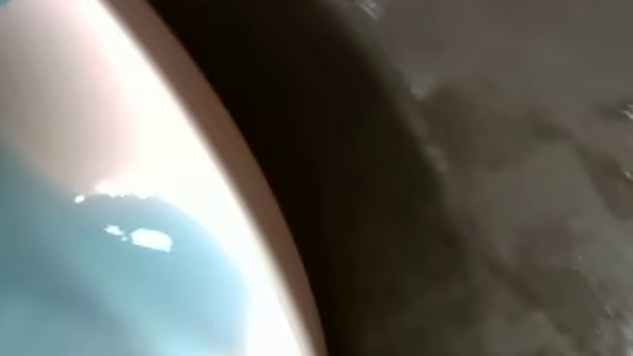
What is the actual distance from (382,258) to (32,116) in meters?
0.05

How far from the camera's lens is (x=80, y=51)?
81 mm

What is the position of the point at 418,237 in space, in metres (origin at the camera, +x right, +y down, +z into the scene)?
(0.013, 0.008, 0.086)

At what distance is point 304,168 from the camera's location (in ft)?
0.28

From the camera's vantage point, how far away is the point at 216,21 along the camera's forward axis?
0.263 ft

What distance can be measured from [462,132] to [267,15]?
2.6cm

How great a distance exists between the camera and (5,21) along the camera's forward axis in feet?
0.27

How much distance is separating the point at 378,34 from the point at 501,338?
4.3 cm

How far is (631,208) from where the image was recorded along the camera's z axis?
0.08 m

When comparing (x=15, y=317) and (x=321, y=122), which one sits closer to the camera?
(x=321, y=122)

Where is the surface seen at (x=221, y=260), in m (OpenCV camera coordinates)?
(-0.012, 0.011, 0.088)

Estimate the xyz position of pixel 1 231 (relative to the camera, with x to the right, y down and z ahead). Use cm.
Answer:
(-4.5, 0.8, 9.9)

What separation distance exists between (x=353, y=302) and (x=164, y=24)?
0.04 meters

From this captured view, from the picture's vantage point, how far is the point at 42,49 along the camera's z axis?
83 millimetres

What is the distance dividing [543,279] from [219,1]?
0.05m

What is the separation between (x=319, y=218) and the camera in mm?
88

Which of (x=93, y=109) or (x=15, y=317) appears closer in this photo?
(x=93, y=109)

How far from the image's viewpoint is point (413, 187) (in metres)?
0.08

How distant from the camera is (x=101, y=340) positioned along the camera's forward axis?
0.335 ft
